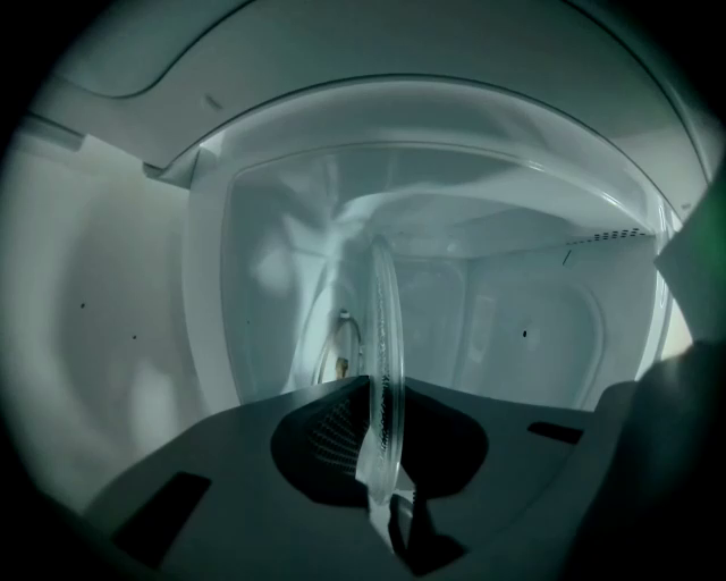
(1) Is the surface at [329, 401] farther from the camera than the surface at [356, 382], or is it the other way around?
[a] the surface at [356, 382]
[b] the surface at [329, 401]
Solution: a
